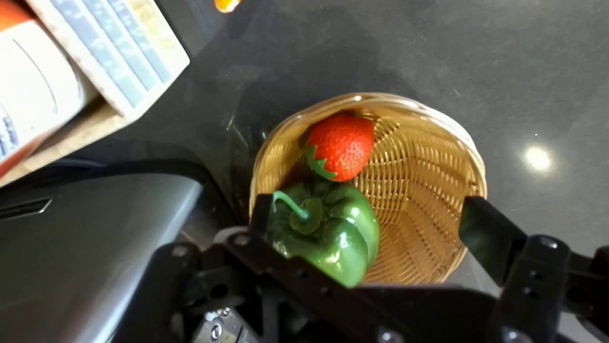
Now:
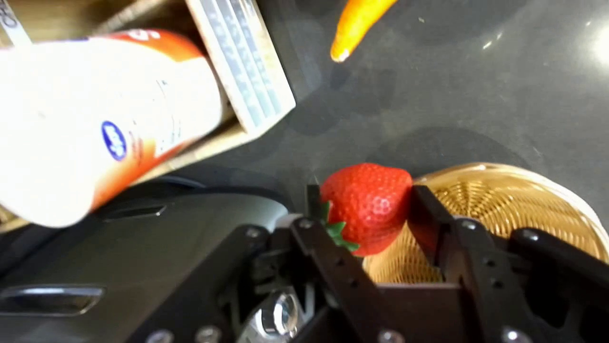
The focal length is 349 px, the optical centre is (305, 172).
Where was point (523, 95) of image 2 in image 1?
[443, 35]
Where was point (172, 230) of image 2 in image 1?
[66, 229]
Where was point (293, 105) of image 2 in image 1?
[186, 61]
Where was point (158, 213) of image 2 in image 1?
[41, 210]
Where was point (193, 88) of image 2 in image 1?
[24, 71]
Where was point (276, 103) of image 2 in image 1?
[159, 67]
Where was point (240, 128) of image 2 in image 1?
[113, 111]
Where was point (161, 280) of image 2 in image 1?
[60, 295]
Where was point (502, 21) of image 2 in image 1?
out of view
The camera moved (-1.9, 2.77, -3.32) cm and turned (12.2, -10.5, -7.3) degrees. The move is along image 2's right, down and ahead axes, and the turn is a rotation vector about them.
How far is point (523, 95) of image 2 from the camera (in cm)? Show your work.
Same point in image 1: (443, 35)
Lens distortion: small
With the camera's turn undone = (443, 35) rotated by (-12.2, 10.5, 7.3) degrees = (526, 129)
Disparity in y = 129 - 95 = 34 px
Pixels from centre = 129 - 172 = -43 px
Depth = (focal length * move down - pixels from centre * move ahead) / disparity = (349 * 2.77 - (-43) * (-3.32)) / 34 = (966.73 - 142.76) / 34 = 823.97 / 34 = 24.2 cm
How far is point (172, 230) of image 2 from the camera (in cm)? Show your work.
Same point in image 1: (66, 229)
Lens distortion: small
With the camera's turn undone = (66, 229) rotated by (-12.2, 10.5, 7.3) degrees = (132, 273)
Disparity in y = 273 - 230 = 43 px
Pixels from centre = 273 - 172 = 101 px
Depth = (focal length * move down - pixels from centre * move ahead) / disparity = (349 * 2.77 - 101 * (-3.32)) / 43 = (966.73 - (-335.32)) / 43 = 1302.05 / 43 = 30.3 cm
